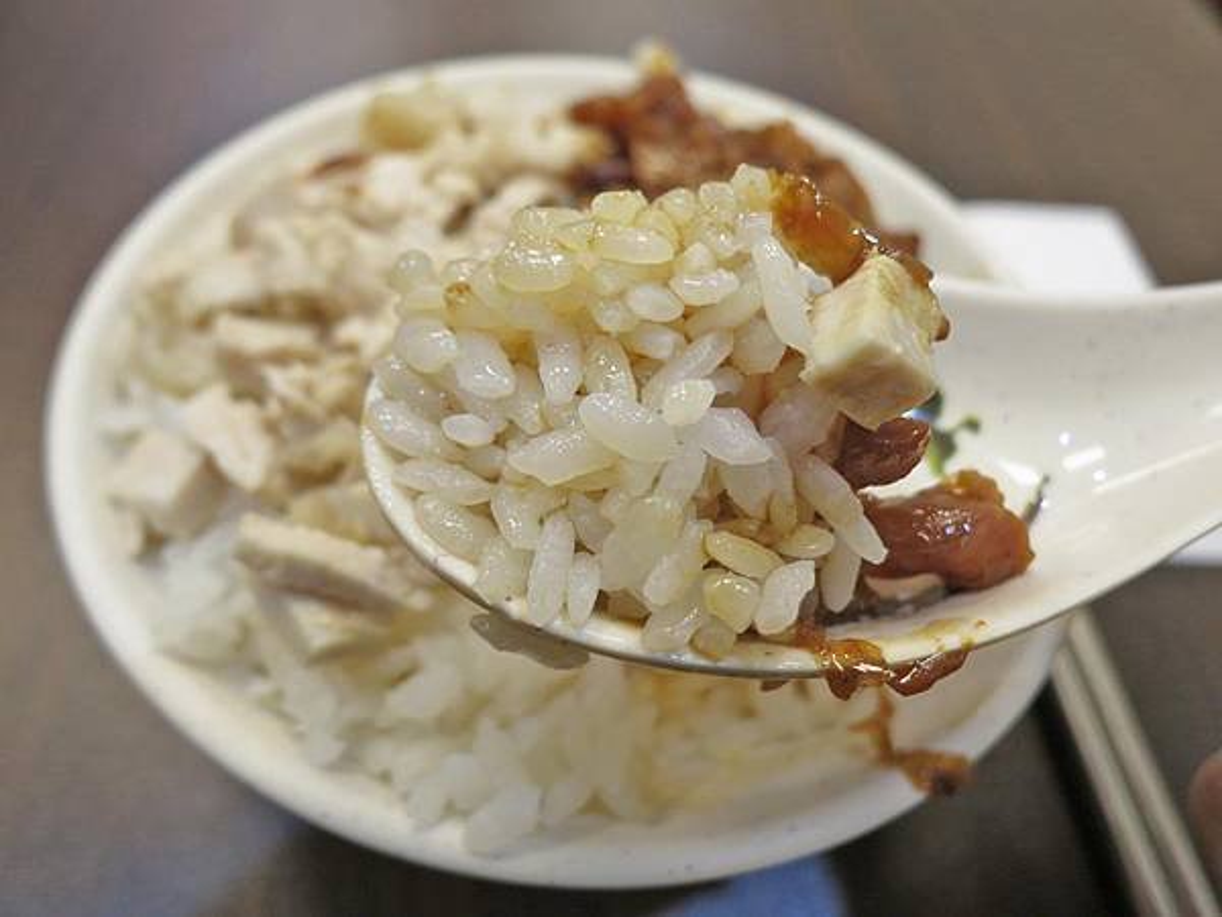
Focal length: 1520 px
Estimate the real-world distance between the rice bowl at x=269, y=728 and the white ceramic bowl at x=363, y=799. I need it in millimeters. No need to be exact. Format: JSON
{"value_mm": 16}
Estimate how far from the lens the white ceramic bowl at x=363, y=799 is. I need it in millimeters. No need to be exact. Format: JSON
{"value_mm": 175}
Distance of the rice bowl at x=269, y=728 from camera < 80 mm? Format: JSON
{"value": false}
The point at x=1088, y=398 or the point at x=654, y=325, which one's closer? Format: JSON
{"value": "point at x=654, y=325"}
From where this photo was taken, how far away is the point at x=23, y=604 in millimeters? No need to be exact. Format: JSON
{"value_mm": 207}
